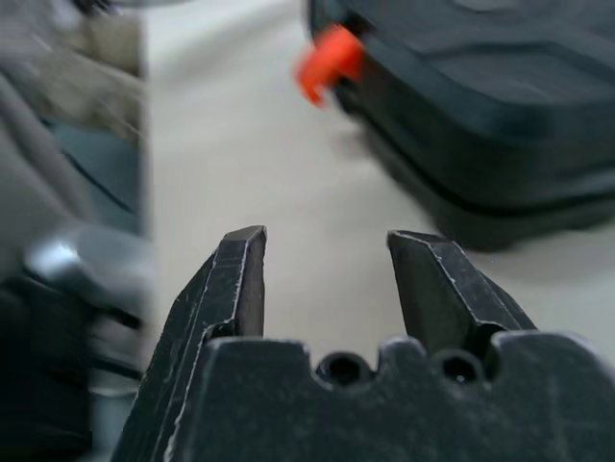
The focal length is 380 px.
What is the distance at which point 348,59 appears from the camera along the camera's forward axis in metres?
0.189

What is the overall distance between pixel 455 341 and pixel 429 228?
114mm

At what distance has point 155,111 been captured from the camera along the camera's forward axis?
295 mm

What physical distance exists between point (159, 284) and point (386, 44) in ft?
0.519

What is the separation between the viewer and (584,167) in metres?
0.137

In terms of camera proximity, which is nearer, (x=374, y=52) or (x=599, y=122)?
(x=599, y=122)

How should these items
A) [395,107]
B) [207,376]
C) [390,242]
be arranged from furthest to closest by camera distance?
[395,107] > [390,242] > [207,376]

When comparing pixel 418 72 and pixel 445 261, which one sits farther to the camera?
pixel 418 72

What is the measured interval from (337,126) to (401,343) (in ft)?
0.648

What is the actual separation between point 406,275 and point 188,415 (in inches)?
2.38

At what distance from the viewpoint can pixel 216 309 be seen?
0.065m

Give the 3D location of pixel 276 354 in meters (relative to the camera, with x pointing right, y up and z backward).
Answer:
(-0.004, -0.020, -0.058)

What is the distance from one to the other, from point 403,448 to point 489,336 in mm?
28

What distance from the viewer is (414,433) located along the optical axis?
4.6 cm

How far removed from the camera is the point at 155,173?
0.811ft

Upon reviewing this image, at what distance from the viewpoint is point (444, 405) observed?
0.050 metres

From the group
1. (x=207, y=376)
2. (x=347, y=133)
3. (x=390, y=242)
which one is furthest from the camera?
(x=347, y=133)

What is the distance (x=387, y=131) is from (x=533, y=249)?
0.083m

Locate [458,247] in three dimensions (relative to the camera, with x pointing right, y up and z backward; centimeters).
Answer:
(3.3, -0.4, -8.1)

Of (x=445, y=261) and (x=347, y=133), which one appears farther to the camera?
(x=347, y=133)

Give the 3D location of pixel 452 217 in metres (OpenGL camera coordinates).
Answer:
(0.062, 0.004, -0.160)

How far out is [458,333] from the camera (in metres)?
0.067

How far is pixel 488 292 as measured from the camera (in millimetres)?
68
